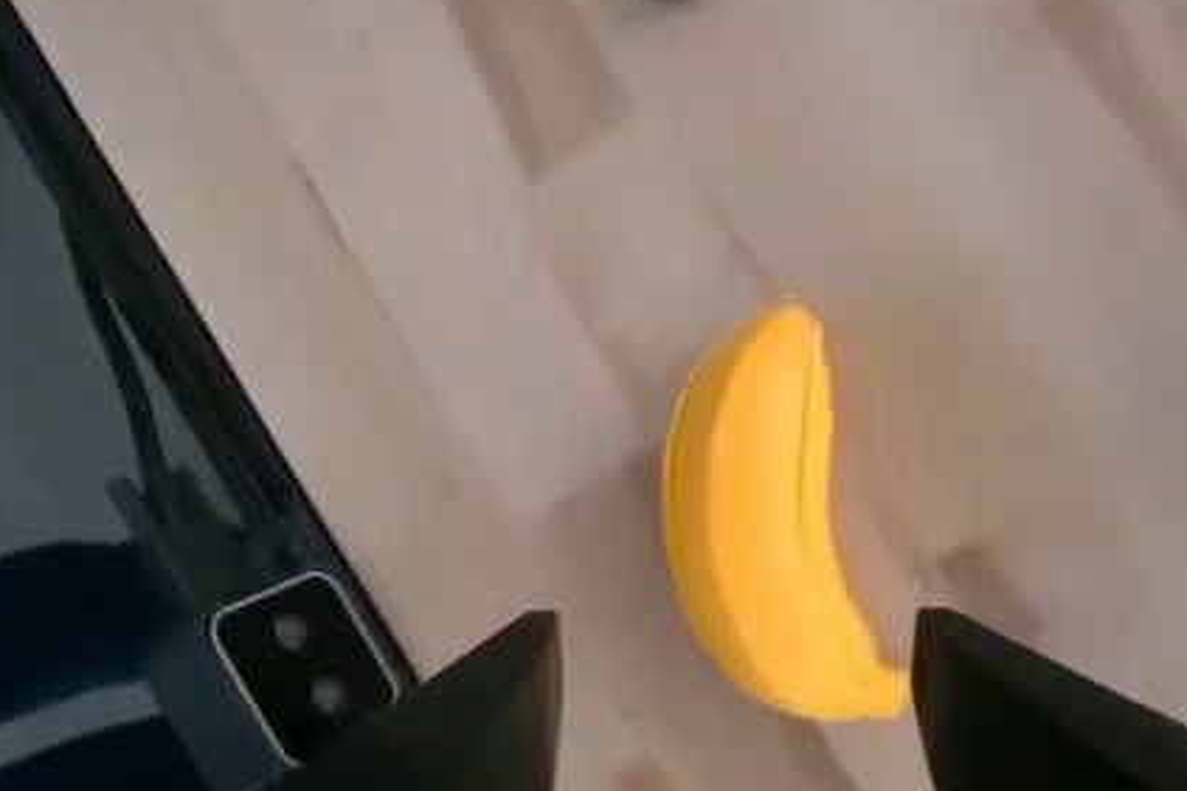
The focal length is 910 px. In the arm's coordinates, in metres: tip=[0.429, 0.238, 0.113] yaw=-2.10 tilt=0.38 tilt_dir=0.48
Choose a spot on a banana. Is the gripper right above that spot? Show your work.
Banana: pixel (772, 519)
Spot straight below the gripper: (861, 494)
Offset right in the image ≈ -0.016 m
Offset up in the image ≈ -0.001 m
Image right, in the arm's axes = (cos(yaw), sin(yaw)) = (cos(-2.10), sin(-2.10)) = (-0.505, -0.863)
Image up, in the arm's axes = (-sin(yaw), cos(yaw)) = (0.863, -0.505)
Move = offset right × image right + offset up × image up = -0.016 × (-0.505, -0.863) + (-0.001) × (0.863, -0.505) = (0.007, 0.014) m
Target = tip + move = (0.429, 0.238) + (0.007, 0.014) = (0.436, 0.252) m
Length of the move = √(0.007² + 0.014²) = 0.016 m
Lined up (within 0.02 m)? 0.016 < 0.02, so yes
